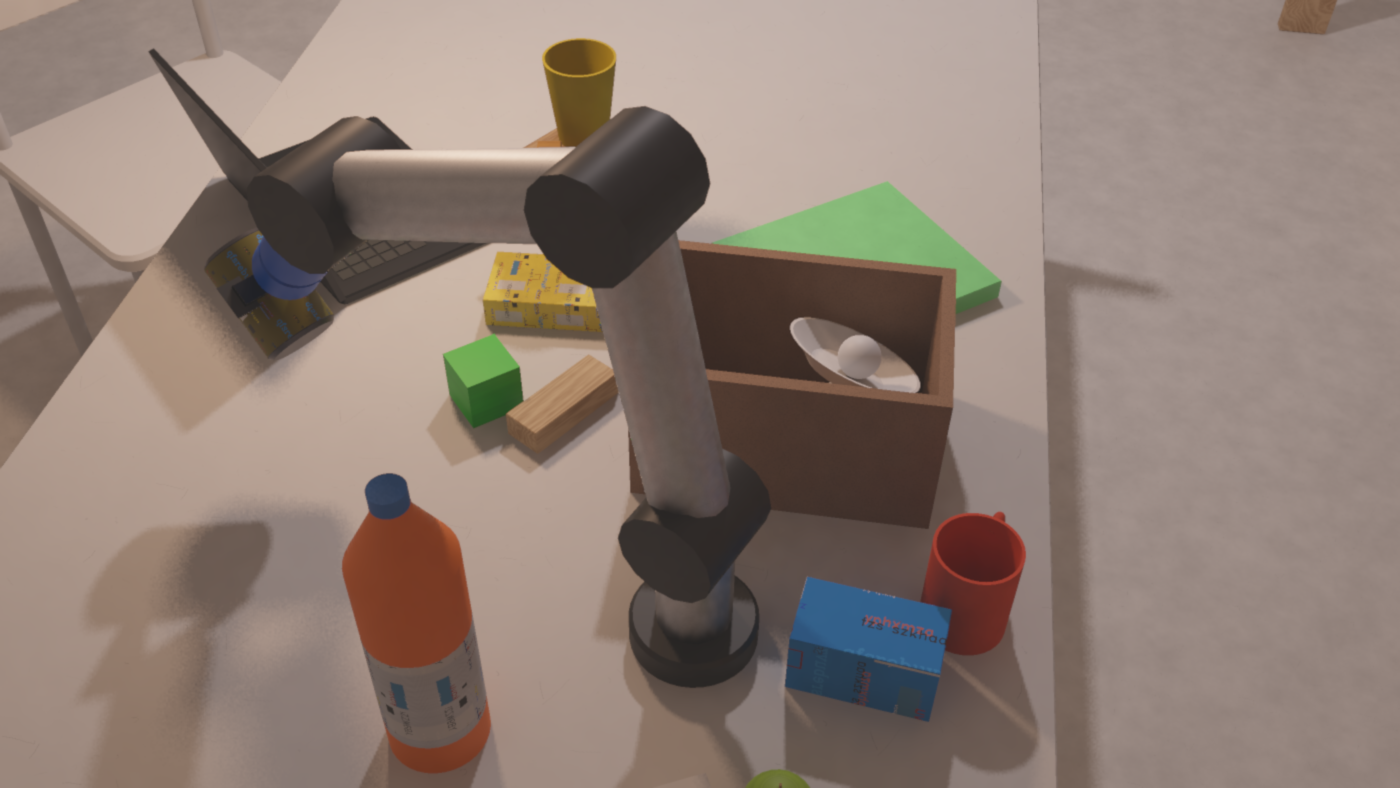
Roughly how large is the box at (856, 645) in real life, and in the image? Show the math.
Real size ≈ 12.8 cm
Edge pixels: (792, 630), (941, 666)
Size in the image = √((941 - 792)² + (666 - 630)²) = 153 px
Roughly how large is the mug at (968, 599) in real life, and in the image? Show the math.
Real size ≈ 12.7 cm
Edge pixels: (957, 653), (986, 515)
Size in the image = √((986 - 957)² + (653 - 515)²) = 141 px
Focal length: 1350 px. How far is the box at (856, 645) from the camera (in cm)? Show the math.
Depth = focal length × real size / size in the image = 1350 × 12.8 / 153 = 112.9 cm
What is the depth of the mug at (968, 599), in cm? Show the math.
Depth = focal length × real size / size in the image = 1350 × 12.7 / 141 = 121.6 cm
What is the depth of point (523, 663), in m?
1.220
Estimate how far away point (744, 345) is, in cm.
145.8
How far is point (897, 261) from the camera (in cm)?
159.8
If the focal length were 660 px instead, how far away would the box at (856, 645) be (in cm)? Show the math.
Depth = focal length × real size / size in the image = 660 × 12.8 / 153 = 55.2 cm
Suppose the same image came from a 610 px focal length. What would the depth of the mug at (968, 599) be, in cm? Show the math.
Depth = focal length × real size / size in the image = 610 × 12.7 / 141 = 54.9 cm
